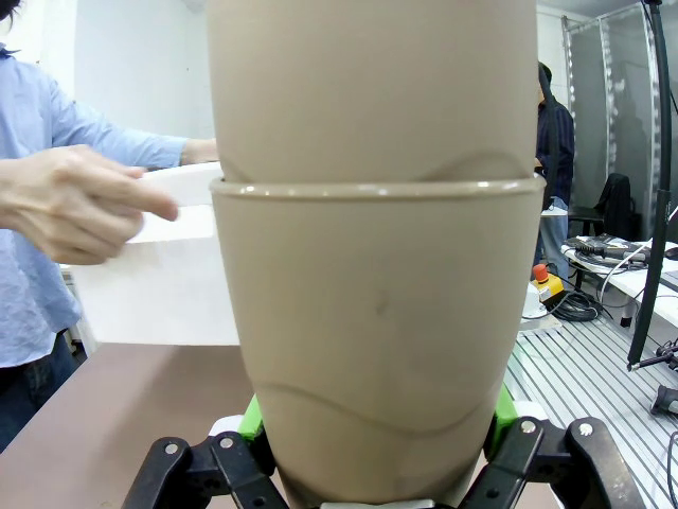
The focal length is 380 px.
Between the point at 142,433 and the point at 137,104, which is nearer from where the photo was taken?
the point at 142,433

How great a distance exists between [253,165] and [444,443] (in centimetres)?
7.2

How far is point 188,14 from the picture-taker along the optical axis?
274.5 centimetres

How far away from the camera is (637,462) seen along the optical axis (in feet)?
1.276

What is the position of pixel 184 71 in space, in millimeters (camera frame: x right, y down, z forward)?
(-1335, -1632, 2843)

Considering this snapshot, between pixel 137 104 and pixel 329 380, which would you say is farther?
pixel 137 104

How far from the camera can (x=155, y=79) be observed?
92.16 inches

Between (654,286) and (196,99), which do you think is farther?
(196,99)

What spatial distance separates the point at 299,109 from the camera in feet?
0.180

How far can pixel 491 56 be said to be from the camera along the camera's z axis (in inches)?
2.00

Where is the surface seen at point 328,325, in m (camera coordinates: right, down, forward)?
(-0.002, 0.011, 0.065)

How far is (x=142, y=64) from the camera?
213.0cm

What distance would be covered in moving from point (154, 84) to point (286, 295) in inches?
115.22

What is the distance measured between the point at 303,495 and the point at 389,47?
10.4 centimetres

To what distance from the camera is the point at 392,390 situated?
0.227ft

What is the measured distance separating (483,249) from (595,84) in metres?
4.306

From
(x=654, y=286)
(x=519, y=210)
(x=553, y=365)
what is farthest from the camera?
(x=553, y=365)

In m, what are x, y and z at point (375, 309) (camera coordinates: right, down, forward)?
(0.006, 0.008, 0.063)

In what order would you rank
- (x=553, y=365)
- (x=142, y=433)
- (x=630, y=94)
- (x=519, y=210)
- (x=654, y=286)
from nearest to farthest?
(x=519, y=210) → (x=142, y=433) → (x=654, y=286) → (x=553, y=365) → (x=630, y=94)

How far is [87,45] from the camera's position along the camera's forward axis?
150.8 cm

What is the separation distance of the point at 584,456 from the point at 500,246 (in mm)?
60

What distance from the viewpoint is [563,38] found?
328.3 cm

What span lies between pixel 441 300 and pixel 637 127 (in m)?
3.718
